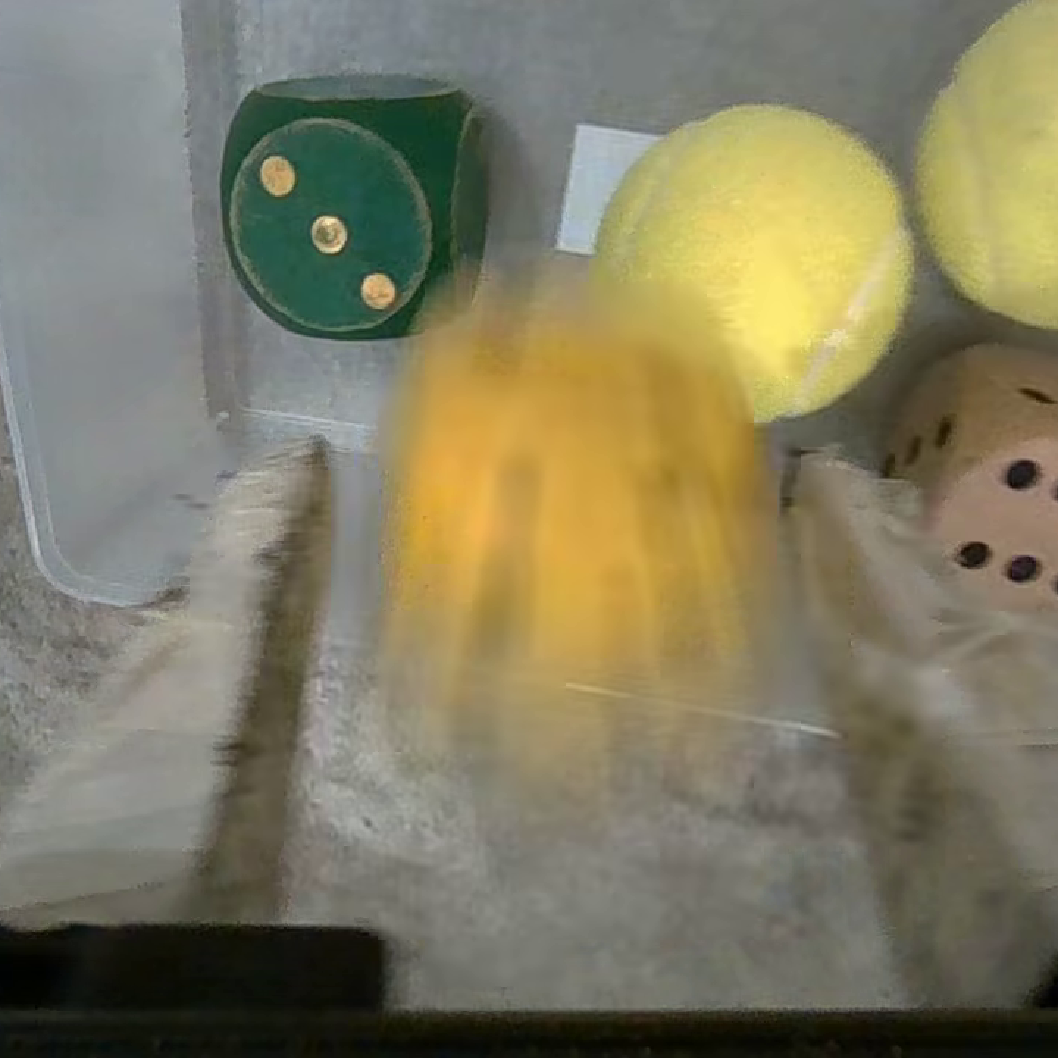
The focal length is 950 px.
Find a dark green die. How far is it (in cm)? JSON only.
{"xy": [347, 204], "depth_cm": 19.4}
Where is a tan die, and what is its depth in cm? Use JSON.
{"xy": [1030, 478], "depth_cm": 19.6}
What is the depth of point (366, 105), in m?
0.187
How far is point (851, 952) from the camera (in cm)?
34.3
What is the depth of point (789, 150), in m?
0.175
